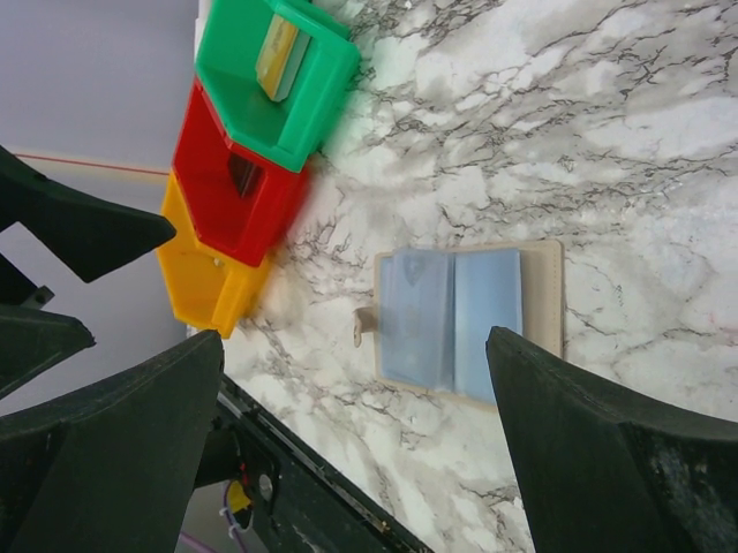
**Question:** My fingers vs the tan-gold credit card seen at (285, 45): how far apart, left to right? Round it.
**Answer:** 8 centimetres left, more or less.

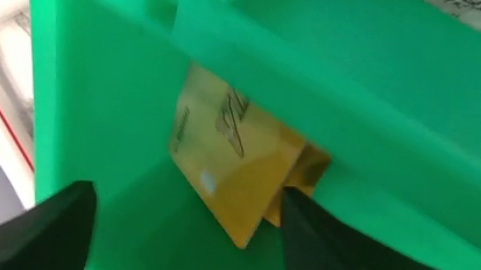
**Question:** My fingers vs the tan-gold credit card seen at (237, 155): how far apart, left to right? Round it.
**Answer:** 2 centimetres right, more or less.

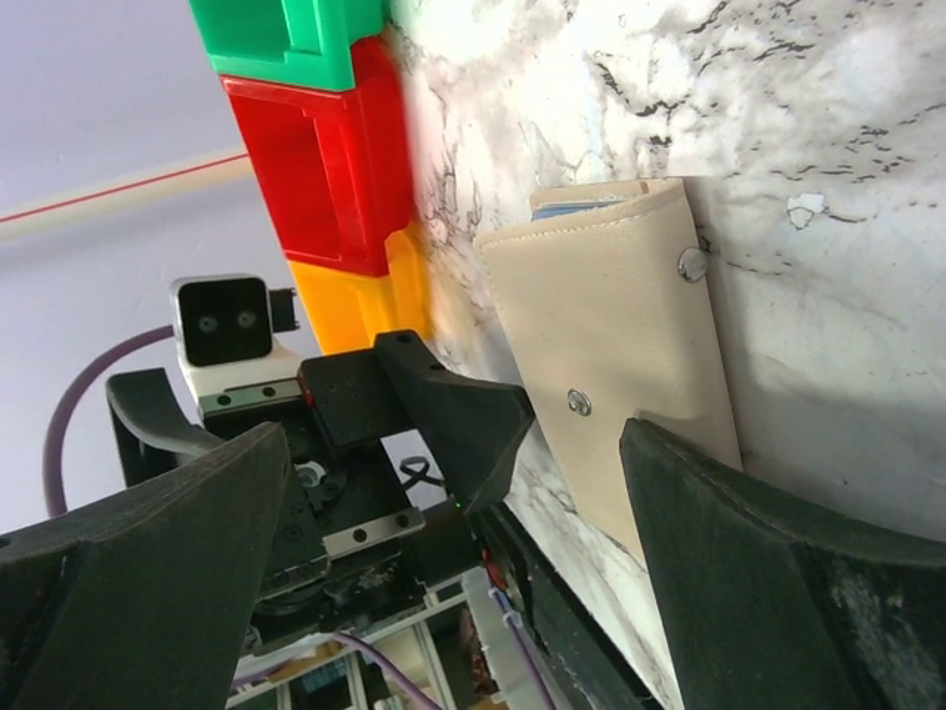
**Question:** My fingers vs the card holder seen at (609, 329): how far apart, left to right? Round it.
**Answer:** 4 centimetres right, more or less.

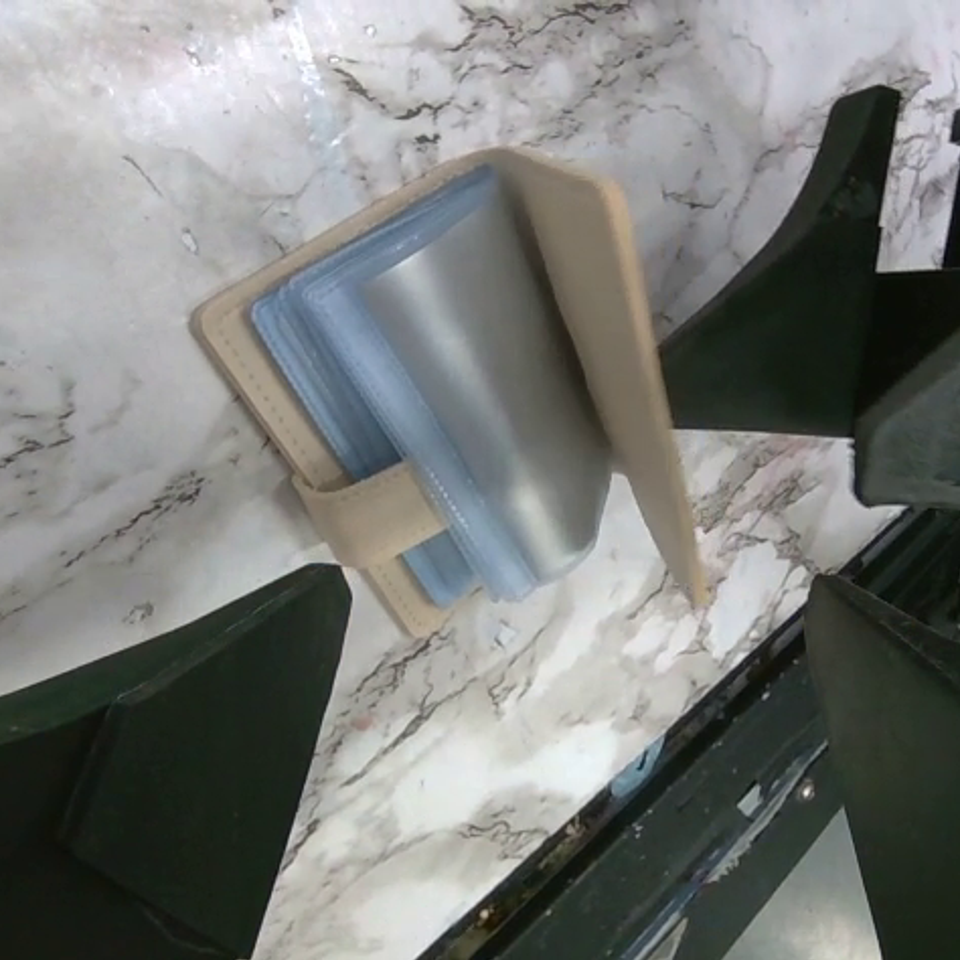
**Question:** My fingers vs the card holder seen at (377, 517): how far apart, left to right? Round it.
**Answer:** 4 centimetres left, more or less.

